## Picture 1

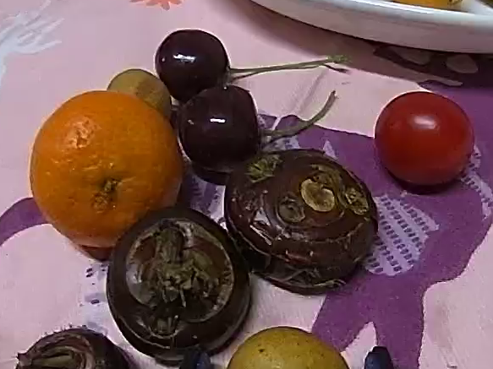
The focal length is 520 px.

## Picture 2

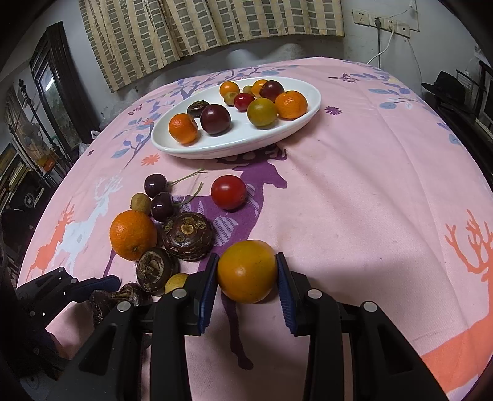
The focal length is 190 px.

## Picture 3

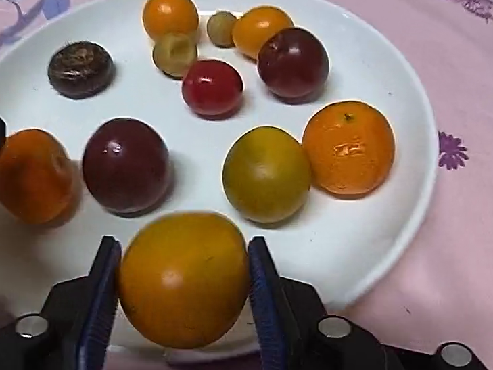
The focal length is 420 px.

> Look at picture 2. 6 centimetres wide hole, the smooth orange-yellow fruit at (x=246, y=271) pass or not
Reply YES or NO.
YES.
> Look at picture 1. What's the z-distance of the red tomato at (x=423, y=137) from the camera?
I'd estimate 15.2 centimetres.
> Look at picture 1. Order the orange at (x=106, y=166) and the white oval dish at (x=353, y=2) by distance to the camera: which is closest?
That's the orange.
